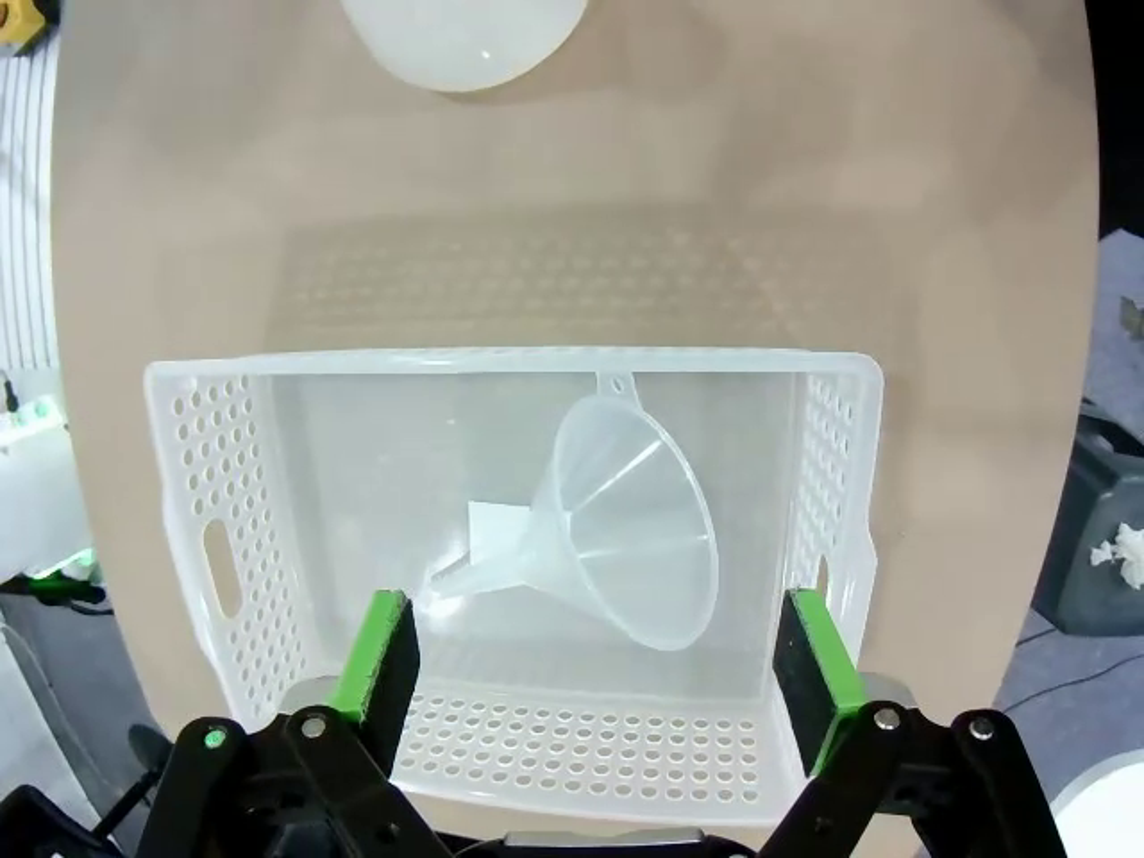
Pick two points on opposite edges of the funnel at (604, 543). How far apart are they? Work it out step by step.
True span ~ 10.7 cm
Endpoints: (539, 490), (705, 626)
Apparent span = sqrt((705 - 539)**2 + (626 - 490)**2) = 215 px
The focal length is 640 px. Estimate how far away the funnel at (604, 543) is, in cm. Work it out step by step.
Distance from the camera = focal length * true span / apparent span = 640 * 10.7 / 215 = 31.9 cm
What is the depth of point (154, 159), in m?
0.282
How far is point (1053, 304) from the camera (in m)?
0.234
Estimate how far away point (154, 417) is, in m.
0.238
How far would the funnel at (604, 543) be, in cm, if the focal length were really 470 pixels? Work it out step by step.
Distance from the camera = focal length * true span / apparent span = 470 * 10.7 / 215 = 23.4 cm
